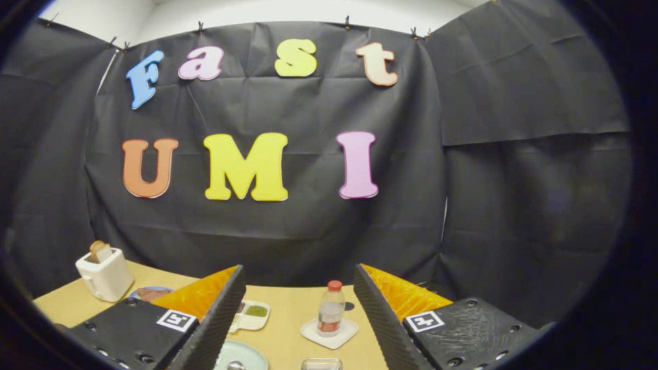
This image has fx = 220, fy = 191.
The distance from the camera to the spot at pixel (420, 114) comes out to 93.0 centimetres.
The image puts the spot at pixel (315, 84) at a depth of 86.2 centimetres.
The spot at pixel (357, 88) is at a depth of 88.8 centimetres.
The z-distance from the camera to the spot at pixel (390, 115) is 89.8 centimetres.
